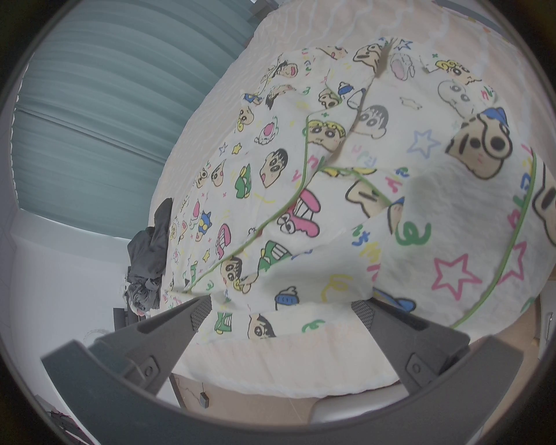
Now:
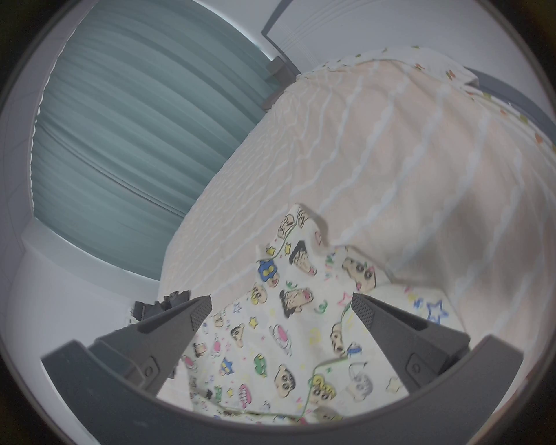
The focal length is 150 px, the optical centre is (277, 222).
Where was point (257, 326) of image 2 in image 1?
[241, 149]
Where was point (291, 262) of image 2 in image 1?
[273, 79]
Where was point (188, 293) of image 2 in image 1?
[170, 200]
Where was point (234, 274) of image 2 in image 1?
[218, 137]
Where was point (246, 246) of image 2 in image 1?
[230, 112]
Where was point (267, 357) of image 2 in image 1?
[251, 163]
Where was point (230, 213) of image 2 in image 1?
[214, 112]
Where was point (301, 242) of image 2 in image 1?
[282, 63]
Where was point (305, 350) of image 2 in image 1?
[293, 114]
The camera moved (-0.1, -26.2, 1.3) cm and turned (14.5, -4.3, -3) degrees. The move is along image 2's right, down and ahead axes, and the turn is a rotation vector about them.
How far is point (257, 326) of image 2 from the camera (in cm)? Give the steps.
In image 1: (241, 149)
Lens distortion: too large to triangulate
Depth ≈ 25.0 cm
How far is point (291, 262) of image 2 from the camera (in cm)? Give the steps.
In image 1: (273, 79)
Lens distortion: too large to triangulate
Depth ≈ 24.6 cm
